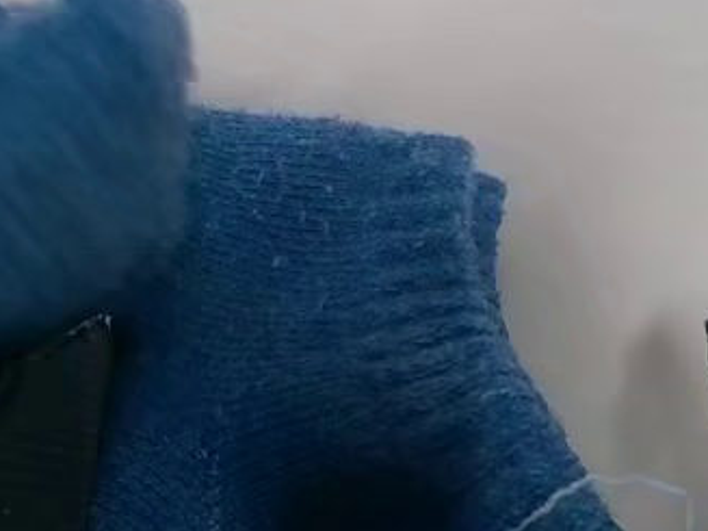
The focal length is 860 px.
How far back from the lens is the point at (455, 395)? Roughly is fine.
Answer: 89 millimeters
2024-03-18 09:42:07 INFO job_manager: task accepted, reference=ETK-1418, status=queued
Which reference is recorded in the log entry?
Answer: ETK-1418
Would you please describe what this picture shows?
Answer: The picture shows a close view of a ribbed blue knitted item with a loose pale thread, against a plain light surface, with a blurred blue shape and a dark object at the left.
What's the depth to the spot near (299, 495)? Roughly is fine.
Answer: 90 millimeters
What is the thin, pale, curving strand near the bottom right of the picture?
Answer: A loose thread
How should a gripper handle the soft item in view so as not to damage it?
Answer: It should be pinched gently at a folded edge, taking care not to snag any loose thread.
